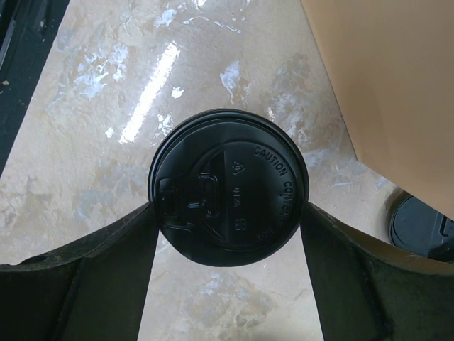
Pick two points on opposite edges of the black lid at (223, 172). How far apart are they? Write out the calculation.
Actual span: about 8.3 cm
Endpoints: (202, 113), (256, 261)
Apparent span = sqrt((256 - 202)^2 + (261 - 113)^2) = 158 px
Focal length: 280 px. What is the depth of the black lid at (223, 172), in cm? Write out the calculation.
Distance from the camera = focal length * actual span / apparent span = 280 * 8.3 / 158 = 14.7 cm
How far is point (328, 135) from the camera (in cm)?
24.9
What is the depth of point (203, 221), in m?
0.14
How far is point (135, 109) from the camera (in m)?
0.24
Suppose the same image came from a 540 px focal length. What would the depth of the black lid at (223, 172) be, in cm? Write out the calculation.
Distance from the camera = focal length * actual span / apparent span = 540 * 8.3 / 158 = 28.4 cm
